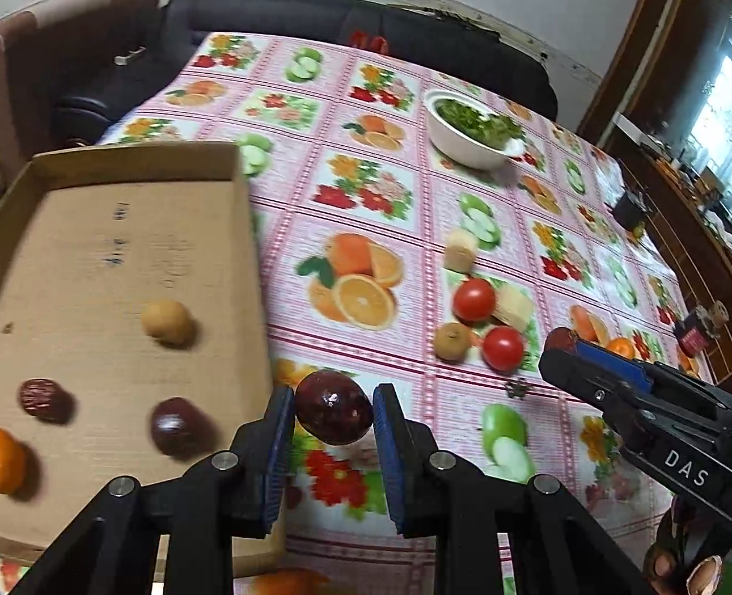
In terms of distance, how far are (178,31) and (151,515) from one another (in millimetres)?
1695

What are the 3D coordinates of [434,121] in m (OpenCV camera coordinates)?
(0.087, -0.213, 0.380)

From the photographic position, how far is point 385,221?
0.31 m

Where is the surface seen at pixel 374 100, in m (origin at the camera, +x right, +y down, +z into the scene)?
(0.018, -0.285, 0.449)

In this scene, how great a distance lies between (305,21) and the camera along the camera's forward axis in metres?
1.08

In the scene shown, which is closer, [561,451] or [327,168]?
[561,451]

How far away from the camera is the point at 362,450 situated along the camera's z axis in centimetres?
18.4

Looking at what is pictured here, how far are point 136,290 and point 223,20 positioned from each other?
1.49 meters

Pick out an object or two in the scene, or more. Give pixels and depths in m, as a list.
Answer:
- dark purple round fruit (333,407): 0.113 m
- red date (42,399): 0.116 m
- tan fruit (167,322): 0.168 m

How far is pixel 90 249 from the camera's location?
19.5cm

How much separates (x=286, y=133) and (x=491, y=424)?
35.1 cm

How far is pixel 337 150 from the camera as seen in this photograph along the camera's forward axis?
1.180ft

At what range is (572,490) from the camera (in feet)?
0.64

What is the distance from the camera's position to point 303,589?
12.6cm

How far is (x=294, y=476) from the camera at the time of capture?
16.5 cm

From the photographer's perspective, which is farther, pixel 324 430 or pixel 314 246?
pixel 314 246

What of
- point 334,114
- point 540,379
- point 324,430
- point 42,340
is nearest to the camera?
point 324,430

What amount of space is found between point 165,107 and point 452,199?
36.2 cm
